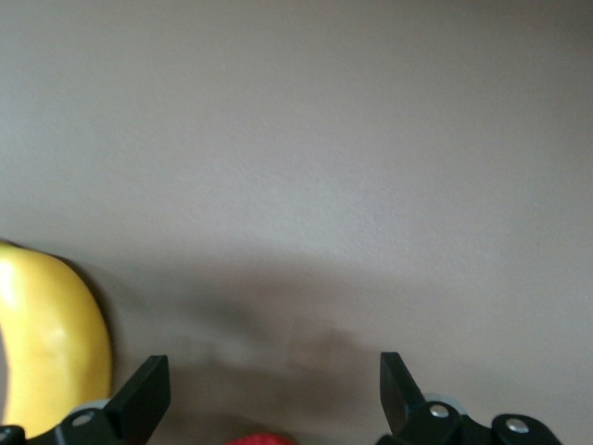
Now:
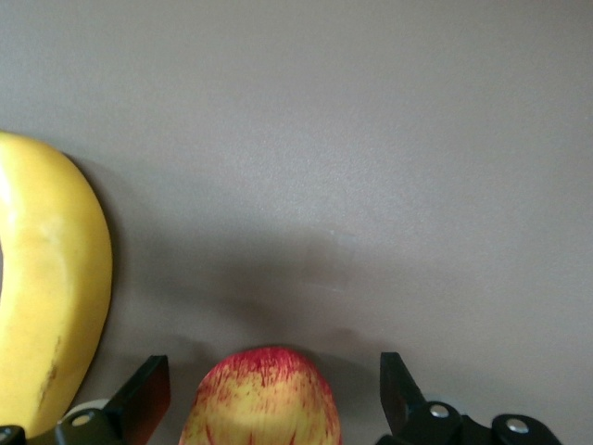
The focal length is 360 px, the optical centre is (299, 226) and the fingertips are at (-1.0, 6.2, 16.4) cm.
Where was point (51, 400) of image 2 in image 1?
out of view
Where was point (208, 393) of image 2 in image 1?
out of view
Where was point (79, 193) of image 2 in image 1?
[79, 304]
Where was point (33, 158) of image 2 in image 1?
[39, 276]
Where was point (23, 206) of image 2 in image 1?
[29, 323]
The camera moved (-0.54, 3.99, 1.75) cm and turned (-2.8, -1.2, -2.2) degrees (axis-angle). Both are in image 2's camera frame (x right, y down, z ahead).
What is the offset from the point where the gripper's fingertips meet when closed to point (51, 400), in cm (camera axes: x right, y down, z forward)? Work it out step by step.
Same point in image 1: out of view, so can't triangulate
Depth by eye ≈ 15.2 cm
Right of the camera = (x − centre x) × depth ÷ focal length = (51 − 299) × 15.2 ÷ 360 = -10.5 cm
Down from the camera = (y − centre y) × depth ÷ focal length = (400 − 226) × 15.2 ÷ 360 = 7.3 cm
Offset = (right, down, depth) − fingertips = (-10.5, 7.3, 15.2) − (-1.0, 6.2, 16.4) = (-9.5, 1.1, -1.2) cm
Between the fingers? no
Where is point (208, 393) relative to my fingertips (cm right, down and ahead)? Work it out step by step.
Same point in image 1: out of view, so can't triangulate
Depth by eye ≈ 14.5 cm
Right of the camera = (x − centre x) × depth ÷ focal length = (208 − 299) × 14.5 ÷ 360 = -3.7 cm
Down from the camera = (y − centre y) × depth ÷ focal length = (393 − 226) × 14.5 ÷ 360 = 6.7 cm
Offset = (right, down, depth) − fingertips = (-3.7, 6.7, 14.5) − (-1.0, 6.2, 16.4) = (-2.7, 0.5, -1.9) cm
Between the fingers? maybe
